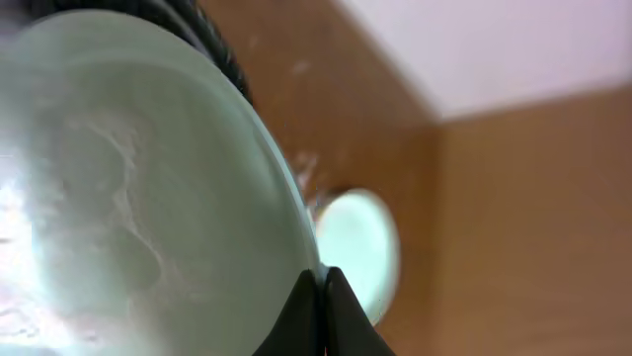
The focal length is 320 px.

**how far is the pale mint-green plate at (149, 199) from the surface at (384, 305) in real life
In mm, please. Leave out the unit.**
494

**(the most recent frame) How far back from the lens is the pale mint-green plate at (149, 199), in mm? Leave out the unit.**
111

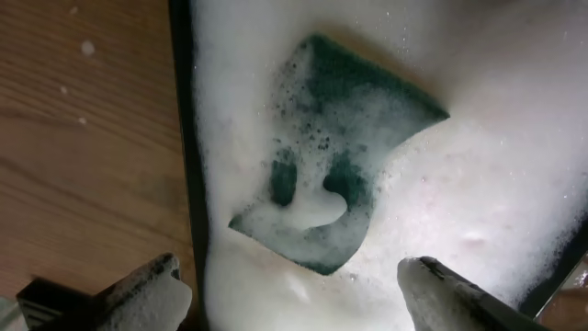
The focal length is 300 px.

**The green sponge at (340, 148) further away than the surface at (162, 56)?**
no

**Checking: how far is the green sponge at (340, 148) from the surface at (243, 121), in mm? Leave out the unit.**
49

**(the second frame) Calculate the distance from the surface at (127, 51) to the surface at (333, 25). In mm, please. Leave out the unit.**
121

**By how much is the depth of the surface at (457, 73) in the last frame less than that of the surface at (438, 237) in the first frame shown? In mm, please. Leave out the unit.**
560

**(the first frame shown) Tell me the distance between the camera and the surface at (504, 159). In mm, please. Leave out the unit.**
658

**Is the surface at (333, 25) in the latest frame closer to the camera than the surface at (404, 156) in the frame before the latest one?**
yes

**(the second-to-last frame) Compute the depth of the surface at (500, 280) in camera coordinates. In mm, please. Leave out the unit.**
593

